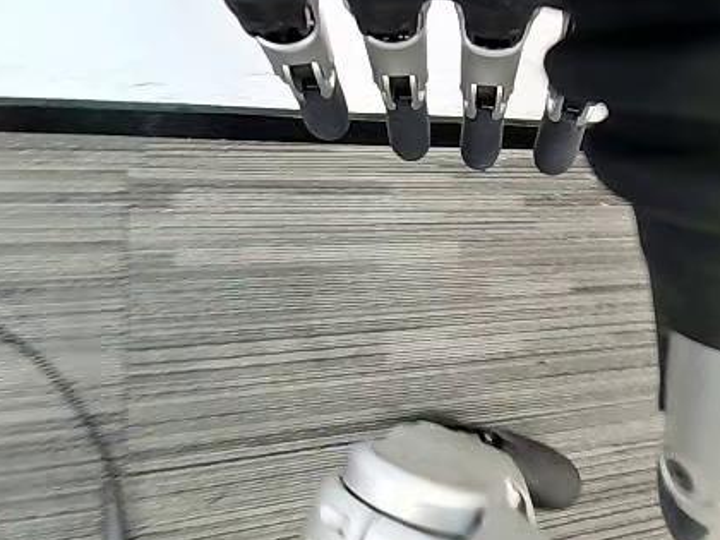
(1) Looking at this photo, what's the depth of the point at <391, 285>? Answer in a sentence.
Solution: Its depth is about 61.9cm.
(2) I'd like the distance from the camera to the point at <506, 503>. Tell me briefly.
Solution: 23.7cm or so.
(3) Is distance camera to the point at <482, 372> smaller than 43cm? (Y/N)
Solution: N
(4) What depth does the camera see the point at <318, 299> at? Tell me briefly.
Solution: Roughly 60.3cm.
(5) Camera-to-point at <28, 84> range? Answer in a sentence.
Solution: It's roughly 56.5cm from the lens.
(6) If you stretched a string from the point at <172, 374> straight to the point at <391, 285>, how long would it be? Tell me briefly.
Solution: Straight line: 24.3cm.
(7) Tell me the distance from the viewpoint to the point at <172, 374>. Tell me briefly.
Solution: Maybe 56.4cm.
